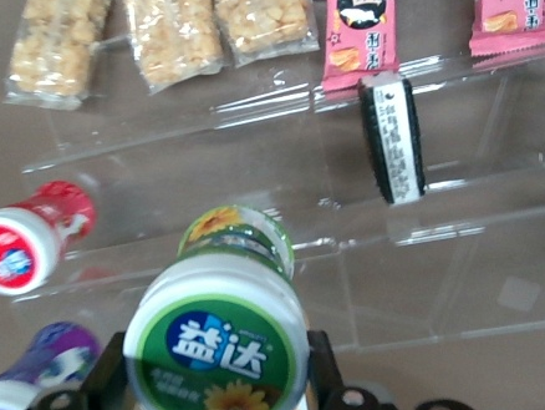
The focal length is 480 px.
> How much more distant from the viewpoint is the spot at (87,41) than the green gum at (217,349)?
Around 250 millimeters deeper.
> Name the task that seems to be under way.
Gripping or picking up a bottle
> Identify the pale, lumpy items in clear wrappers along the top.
Wrapped snacks, possibly puffed-grain bars
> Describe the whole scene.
Several packaged items sit on and around clear plastic dividers or trays over a grayish-brown surface. Clear-wrapped pale snacks and pink packets are along the top, with a black and white item below them. Red and purple containers with white lids are on the left, and a white-lidded container with a green label is at the bottom between dark gripper fingers.
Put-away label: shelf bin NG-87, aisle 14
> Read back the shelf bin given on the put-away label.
NG-87
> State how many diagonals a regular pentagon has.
A regular pentagon has five diagonals.
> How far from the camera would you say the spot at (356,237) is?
Approximately 454 millimeters.
